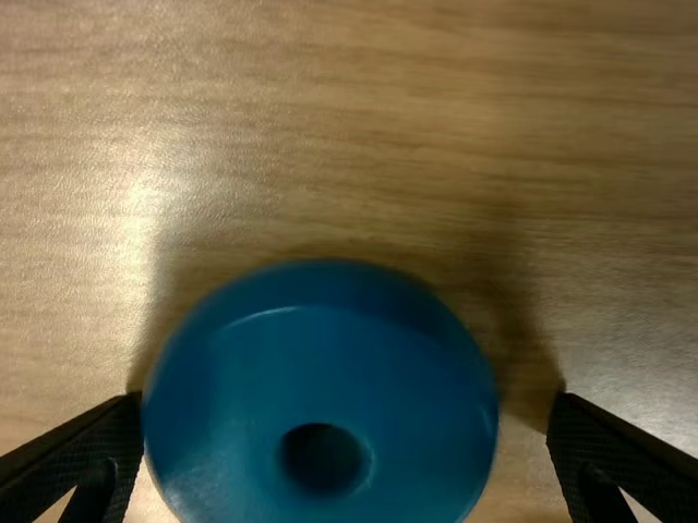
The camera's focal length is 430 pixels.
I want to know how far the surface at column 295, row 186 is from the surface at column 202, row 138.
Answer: ~0.018 meters
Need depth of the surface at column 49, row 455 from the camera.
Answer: ~0.067 meters
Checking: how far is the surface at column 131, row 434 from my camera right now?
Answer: ~0.091 meters
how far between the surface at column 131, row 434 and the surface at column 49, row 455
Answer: ~0.025 meters
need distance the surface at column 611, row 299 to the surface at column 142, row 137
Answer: ~0.093 meters
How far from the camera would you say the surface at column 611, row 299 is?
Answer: ~0.083 meters
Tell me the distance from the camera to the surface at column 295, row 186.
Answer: ~0.076 meters
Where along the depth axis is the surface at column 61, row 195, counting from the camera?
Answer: ~0.078 meters
